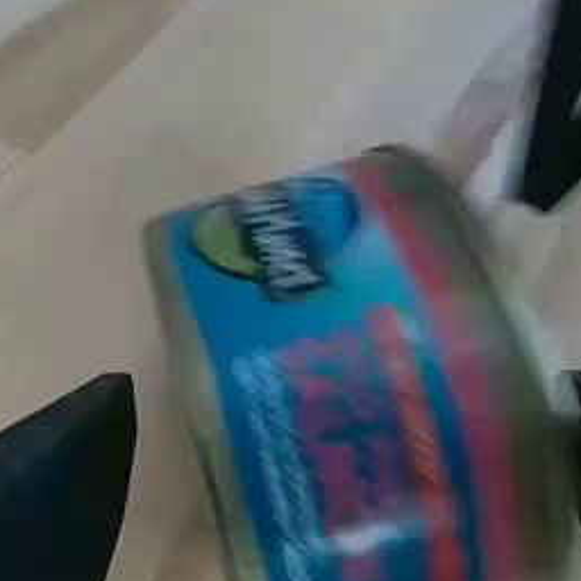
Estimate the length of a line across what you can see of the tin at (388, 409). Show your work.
Actual size ≈ 4.6 cm
Edge pixels: (200, 461), (548, 366)
Size in pixels = √((548 − 200)² + (461 − 366)²) = 361 px
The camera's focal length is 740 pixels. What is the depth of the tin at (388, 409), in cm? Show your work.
Depth = focal length × actual size / size in pixels = 740 × 4.6 / 361 = 9.4 cm
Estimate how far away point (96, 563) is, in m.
0.090
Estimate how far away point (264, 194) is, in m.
0.112
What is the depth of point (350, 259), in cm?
9.9
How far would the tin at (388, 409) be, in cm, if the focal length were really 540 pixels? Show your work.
Depth = focal length × actual size / size in pixels = 540 × 4.6 / 361 = 6.9 cm
